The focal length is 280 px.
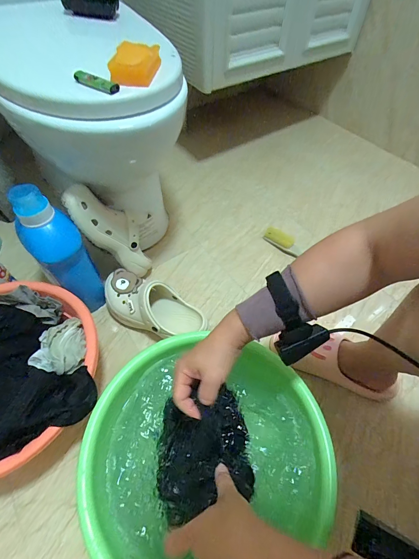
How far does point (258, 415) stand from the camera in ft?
1.60

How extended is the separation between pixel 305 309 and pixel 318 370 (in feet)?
1.03

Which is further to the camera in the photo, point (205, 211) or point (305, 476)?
point (205, 211)

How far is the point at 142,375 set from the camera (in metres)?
0.51

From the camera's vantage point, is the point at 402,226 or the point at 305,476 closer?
the point at 402,226

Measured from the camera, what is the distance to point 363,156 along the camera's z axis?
126.8cm

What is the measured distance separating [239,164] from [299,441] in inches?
42.19

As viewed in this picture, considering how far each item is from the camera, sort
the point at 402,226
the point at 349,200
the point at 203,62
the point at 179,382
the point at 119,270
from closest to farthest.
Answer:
the point at 402,226
the point at 179,382
the point at 119,270
the point at 203,62
the point at 349,200

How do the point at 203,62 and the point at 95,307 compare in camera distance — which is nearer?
the point at 95,307

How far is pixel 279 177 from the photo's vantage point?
130.1 centimetres

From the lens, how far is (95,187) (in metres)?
0.59

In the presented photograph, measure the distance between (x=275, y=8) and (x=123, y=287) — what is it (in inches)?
33.16

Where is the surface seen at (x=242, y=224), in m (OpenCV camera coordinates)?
(0.103, -0.171, 0.880)

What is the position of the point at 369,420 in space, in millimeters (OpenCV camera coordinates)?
(327, 287, 580)

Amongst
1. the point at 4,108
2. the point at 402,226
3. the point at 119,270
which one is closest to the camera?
the point at 402,226

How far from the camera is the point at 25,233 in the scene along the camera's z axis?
519mm

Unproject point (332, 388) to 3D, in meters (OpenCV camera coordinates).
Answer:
(0.262, 0.232, 0.604)

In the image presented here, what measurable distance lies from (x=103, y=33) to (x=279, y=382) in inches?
31.91

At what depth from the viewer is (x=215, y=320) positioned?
0.68 metres

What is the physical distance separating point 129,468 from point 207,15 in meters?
0.93

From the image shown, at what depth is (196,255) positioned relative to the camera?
0.80 metres

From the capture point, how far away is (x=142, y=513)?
40.7cm

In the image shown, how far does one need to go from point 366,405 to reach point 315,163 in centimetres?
104.7
